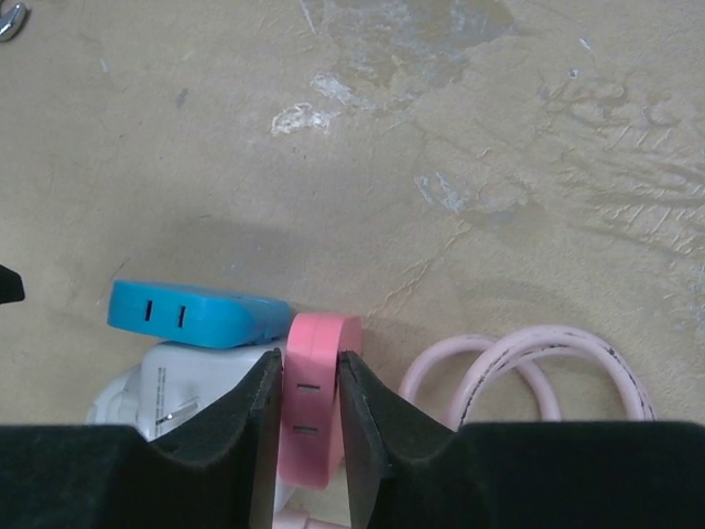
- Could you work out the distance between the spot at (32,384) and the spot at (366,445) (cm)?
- Roughly 23.2 centimetres.
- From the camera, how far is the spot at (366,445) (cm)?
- Roughly 8.8 centimetres.
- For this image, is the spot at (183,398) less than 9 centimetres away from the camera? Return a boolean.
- False
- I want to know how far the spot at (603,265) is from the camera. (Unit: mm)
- Roughly 198 millimetres.
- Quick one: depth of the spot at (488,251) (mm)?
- Roughly 206 millimetres.
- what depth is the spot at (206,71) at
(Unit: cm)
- Roughly 23.6 centimetres.
